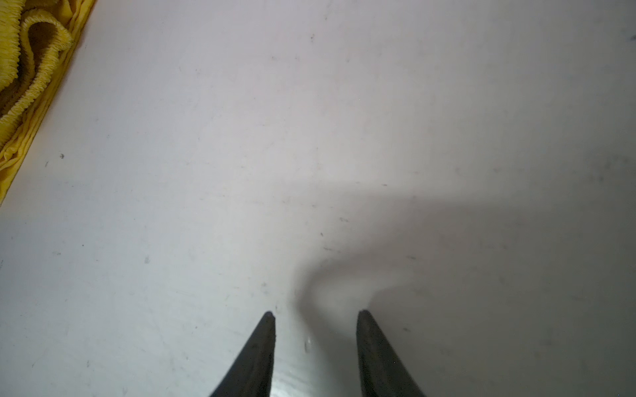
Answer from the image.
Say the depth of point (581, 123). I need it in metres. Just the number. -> 0.08
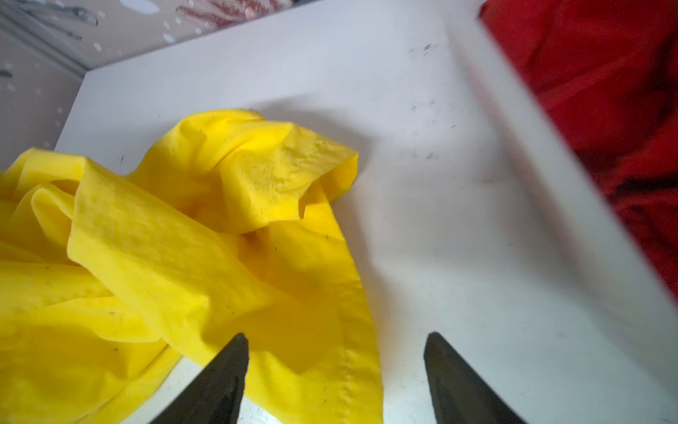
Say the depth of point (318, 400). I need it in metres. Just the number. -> 0.14
